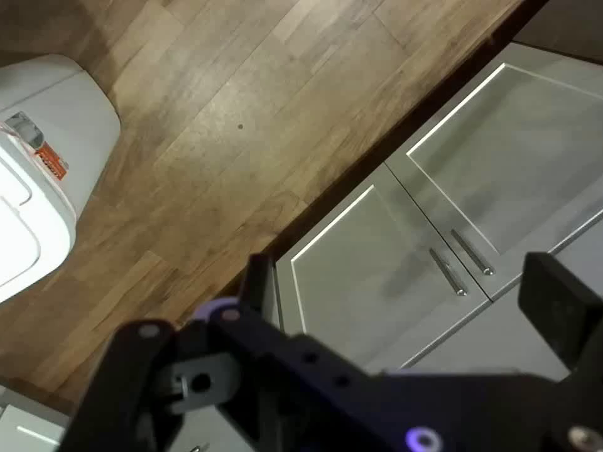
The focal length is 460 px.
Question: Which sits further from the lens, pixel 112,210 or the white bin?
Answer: Pixel 112,210.

